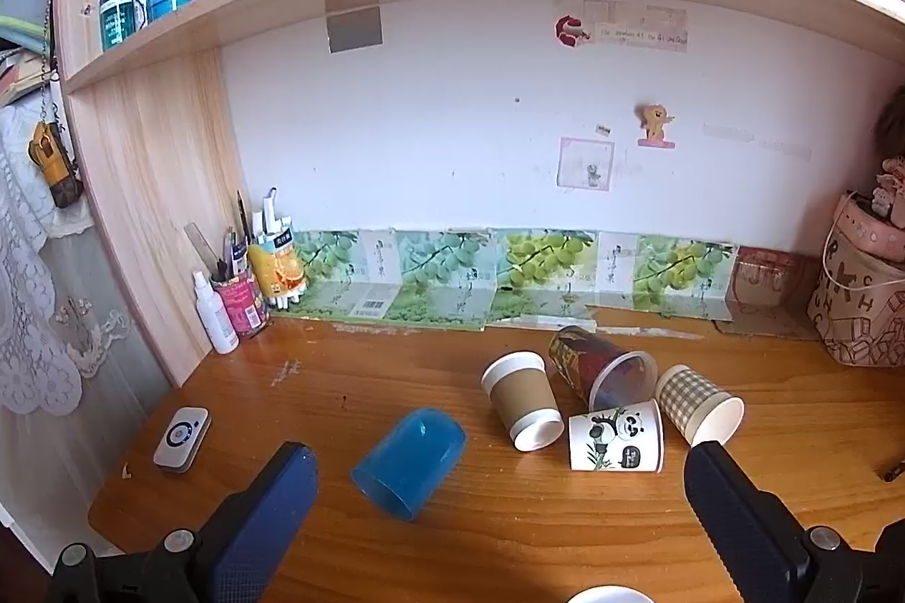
Robot gripper fingers open to 150 millimetres: is the blue plastic cup at 410,460 too wide to fit between them? Return a boolean.
false
Imagine someone sliding the checked cup at 700,414 over to the brown sleeved cup at 521,401. Right or left, in the image?
left
To place the blue plastic cup at 410,460 at the checked cup at 700,414, which direction across the image would it travel, left or right?
right
Does the panda cup at 616,437 have to shift right or left so it's in the horizontal middle of the photo?
left
is the brown sleeved cup at 521,401 less than 34 millimetres across
Return a boolean.
false
